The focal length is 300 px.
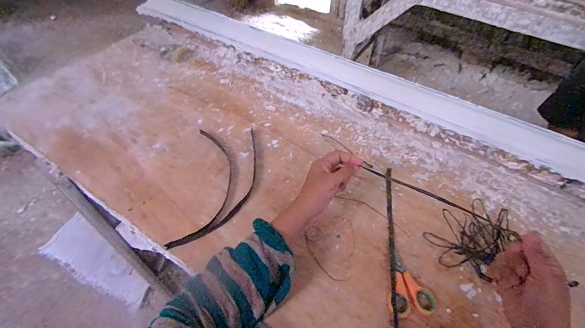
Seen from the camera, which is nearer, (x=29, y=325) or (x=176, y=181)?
(x=176, y=181)

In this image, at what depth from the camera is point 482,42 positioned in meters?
2.177

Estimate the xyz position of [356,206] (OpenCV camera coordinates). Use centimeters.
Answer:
(11.4, 7.6, 54.2)

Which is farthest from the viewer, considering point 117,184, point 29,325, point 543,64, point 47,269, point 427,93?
point 543,64

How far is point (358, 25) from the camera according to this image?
5.031 ft

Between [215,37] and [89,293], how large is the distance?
113.8cm

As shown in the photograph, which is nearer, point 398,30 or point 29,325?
point 29,325

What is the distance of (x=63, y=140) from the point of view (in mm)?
623

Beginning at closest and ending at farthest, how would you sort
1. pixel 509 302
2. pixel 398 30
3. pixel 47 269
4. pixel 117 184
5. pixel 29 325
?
pixel 509 302, pixel 117 184, pixel 29 325, pixel 47 269, pixel 398 30

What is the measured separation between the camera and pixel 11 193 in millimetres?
1481

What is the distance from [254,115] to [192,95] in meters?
0.169

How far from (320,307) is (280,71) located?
1.849 feet

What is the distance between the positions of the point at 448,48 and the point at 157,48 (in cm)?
227.0

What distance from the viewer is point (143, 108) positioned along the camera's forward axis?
695mm

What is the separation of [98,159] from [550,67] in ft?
8.682

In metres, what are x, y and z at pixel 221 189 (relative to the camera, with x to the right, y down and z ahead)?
(-0.128, 0.046, 0.550)

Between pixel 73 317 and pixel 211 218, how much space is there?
109.7cm

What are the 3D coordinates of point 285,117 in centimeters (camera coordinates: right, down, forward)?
(-1.5, -10.4, 68.5)

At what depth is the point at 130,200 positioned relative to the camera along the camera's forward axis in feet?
1.748

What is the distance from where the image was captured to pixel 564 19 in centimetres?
109.0

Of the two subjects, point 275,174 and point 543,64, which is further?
point 543,64

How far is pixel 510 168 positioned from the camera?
0.595 meters

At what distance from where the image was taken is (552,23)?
1114 mm
